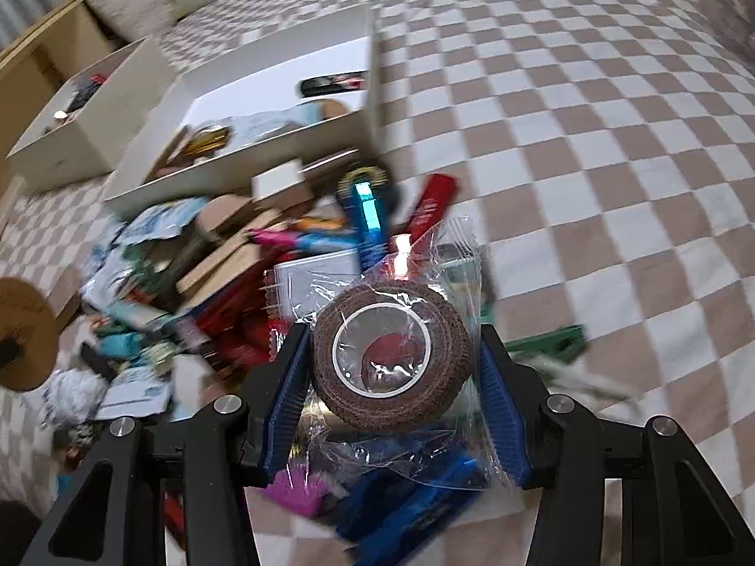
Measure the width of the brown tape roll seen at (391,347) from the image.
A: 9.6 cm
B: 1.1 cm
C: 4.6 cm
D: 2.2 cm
C
